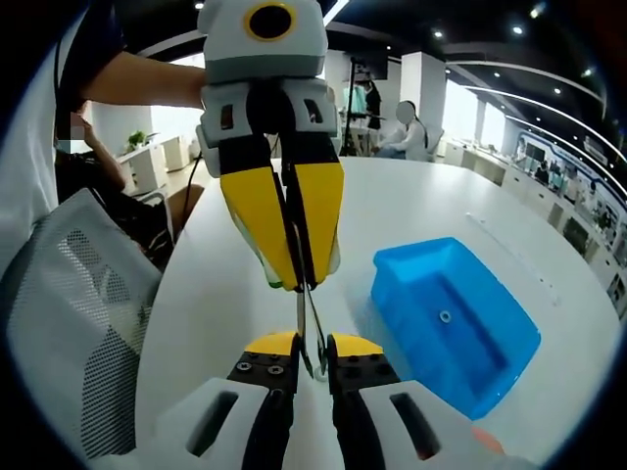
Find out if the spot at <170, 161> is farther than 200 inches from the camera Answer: no
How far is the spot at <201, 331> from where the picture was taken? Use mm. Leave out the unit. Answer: 160
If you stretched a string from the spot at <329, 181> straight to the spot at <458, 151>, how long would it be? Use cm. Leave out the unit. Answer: 325.0
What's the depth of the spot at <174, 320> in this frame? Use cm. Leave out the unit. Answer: 16.4
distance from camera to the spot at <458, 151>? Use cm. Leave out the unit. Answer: 226.5
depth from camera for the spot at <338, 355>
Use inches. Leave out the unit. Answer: 3.1
